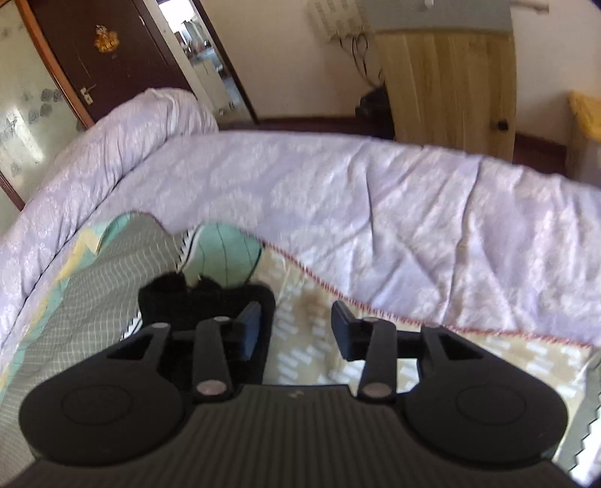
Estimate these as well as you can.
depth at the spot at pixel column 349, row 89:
1.135 m
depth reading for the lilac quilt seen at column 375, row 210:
0.201 m
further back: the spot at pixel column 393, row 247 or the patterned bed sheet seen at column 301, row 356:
the spot at pixel column 393, row 247
